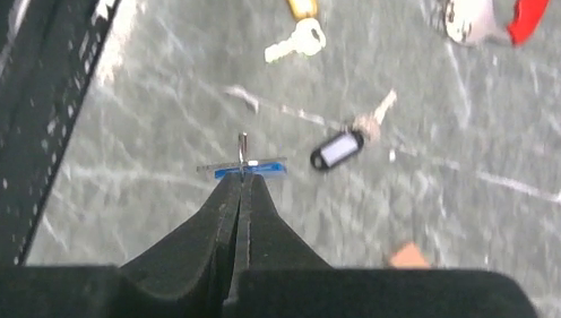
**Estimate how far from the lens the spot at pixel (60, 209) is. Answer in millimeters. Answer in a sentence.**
The spot at pixel (60, 209) is at a depth of 379 mm.

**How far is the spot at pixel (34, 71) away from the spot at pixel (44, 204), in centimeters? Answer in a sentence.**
Between the spot at pixel (34, 71) and the spot at pixel (44, 204), the distance is 10.4 cm.

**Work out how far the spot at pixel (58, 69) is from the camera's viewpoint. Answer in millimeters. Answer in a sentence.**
Relative to the camera, the spot at pixel (58, 69) sits at a depth of 377 mm.

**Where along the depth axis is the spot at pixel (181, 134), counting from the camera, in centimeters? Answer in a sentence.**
From the lens, the spot at pixel (181, 134) is about 39.4 cm away.

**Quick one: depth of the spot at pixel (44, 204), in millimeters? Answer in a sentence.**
The distance from the camera to the spot at pixel (44, 204) is 379 mm.

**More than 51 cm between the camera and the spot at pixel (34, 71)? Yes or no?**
no

